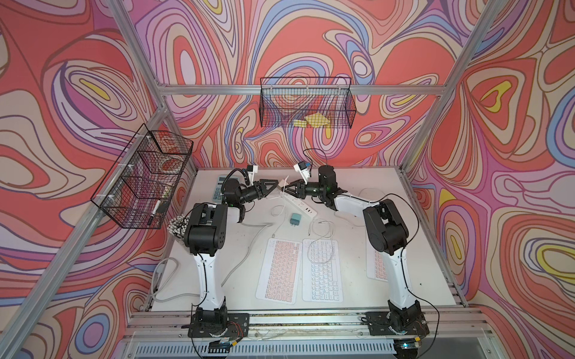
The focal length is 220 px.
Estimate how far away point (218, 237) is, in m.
0.576
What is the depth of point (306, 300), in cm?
80.1
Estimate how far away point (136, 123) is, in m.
0.797
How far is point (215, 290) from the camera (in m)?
0.623
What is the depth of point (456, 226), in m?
0.878
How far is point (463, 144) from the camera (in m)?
0.837
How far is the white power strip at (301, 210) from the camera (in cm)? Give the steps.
True size ≈ 14.5 cm
Edges: (286, 210), (316, 210)
Size in the image = 316 - 286 = 30 px
Depth = focal length * true size / size in the image = 220 * 14.5 / 30 = 106.3 cm
